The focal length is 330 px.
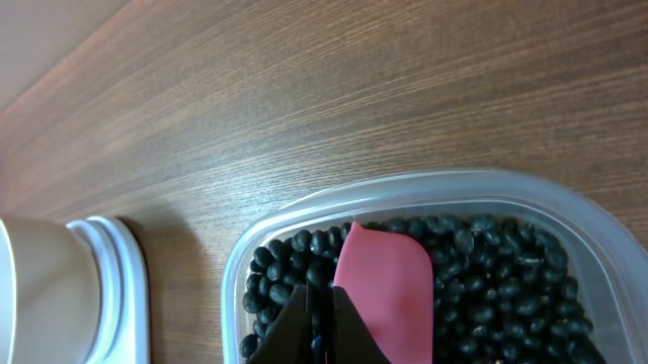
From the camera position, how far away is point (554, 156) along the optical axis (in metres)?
0.156

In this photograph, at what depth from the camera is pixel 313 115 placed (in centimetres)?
23.1

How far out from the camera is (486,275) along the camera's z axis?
0.140 metres

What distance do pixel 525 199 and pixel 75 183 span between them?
18.89 inches

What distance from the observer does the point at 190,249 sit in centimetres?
28.4

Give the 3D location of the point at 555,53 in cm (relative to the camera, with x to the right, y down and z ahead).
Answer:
(11.5, -6.3, 15.9)

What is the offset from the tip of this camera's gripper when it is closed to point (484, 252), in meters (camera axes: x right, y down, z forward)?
(0.070, -0.004, 0.045)

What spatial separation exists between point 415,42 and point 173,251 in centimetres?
26.0

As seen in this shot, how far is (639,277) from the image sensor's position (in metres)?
0.136

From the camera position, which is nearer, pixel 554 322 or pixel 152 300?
pixel 554 322

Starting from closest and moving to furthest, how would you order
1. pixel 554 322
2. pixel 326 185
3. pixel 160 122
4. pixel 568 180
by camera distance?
1. pixel 554 322
2. pixel 568 180
3. pixel 326 185
4. pixel 160 122

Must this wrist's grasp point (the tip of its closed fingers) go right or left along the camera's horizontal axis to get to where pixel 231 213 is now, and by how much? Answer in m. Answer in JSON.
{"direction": "left", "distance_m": 0.071}

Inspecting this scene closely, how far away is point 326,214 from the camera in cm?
21.3

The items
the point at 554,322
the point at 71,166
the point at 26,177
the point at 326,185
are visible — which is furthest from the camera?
the point at 26,177

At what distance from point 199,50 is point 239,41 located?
0.051m

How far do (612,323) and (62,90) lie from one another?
2.016ft

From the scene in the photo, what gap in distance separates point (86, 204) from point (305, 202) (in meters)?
0.317

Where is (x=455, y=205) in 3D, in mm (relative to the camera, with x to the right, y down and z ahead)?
(71, 13, 173)

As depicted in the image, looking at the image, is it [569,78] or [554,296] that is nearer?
[554,296]

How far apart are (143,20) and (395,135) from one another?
33.0cm

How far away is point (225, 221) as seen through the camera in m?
0.266

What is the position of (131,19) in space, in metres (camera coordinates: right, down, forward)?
(-0.219, -0.187, 0.376)

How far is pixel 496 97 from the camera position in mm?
171

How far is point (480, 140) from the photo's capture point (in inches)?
6.84

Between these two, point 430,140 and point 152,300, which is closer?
point 430,140

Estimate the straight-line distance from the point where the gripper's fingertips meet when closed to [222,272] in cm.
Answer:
18.8

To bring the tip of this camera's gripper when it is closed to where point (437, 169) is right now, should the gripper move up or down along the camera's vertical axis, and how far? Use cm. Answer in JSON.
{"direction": "up", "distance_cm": 4.2}
